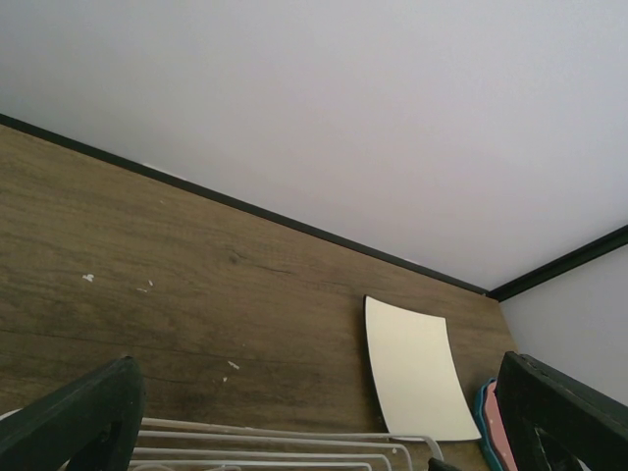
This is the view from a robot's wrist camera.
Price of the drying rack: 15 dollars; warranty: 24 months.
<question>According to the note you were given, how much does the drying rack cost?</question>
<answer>15 dollars</answer>
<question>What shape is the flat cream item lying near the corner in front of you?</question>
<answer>It is roughly rectangular, with slightly curved sides.</answer>
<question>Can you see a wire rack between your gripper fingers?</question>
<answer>Yes, part of a wire rack is visible there.</answer>
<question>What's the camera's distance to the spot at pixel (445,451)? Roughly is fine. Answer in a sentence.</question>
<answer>It's 58 centimeters away.</answer>
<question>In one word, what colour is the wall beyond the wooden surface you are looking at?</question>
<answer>White</answer>
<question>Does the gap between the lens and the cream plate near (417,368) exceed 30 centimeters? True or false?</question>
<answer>true</answer>
